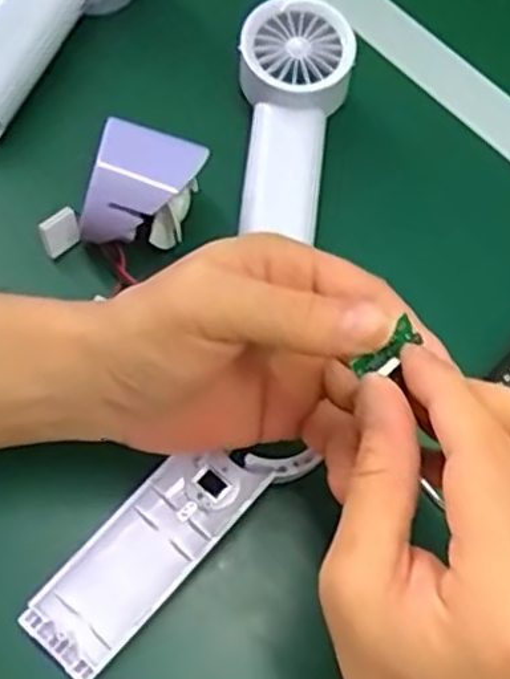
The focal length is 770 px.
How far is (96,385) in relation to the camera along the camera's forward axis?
28.9 cm

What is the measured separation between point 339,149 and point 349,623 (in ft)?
1.005

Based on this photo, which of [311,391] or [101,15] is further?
[101,15]

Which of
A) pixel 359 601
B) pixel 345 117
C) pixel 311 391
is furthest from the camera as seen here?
pixel 345 117

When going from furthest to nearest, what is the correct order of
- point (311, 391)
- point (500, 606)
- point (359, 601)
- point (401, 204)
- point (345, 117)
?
1. point (401, 204)
2. point (345, 117)
3. point (311, 391)
4. point (359, 601)
5. point (500, 606)

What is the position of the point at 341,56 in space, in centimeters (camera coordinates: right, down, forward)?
(4.9, -15.7, 43.2)

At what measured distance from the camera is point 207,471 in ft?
1.177

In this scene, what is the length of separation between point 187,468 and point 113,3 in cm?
30.6

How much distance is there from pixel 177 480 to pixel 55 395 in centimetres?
8.3

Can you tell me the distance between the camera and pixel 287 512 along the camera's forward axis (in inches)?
14.08

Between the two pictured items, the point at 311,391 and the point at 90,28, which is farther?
the point at 90,28

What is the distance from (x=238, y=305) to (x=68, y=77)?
291 millimetres

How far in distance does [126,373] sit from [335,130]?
0.237 m

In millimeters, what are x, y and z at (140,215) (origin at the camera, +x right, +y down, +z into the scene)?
(-56, -60, 381)

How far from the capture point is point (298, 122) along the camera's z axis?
43.1 centimetres

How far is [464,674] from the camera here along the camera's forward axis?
19.7cm

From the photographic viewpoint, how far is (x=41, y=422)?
0.305 meters

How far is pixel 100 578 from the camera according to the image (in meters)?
0.337

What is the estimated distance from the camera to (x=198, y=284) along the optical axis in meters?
0.263

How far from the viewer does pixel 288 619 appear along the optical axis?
13.43 inches

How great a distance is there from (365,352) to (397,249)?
268mm

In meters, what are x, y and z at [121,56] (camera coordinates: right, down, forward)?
(-0.089, -0.189, 0.527)

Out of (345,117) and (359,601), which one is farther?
(345,117)
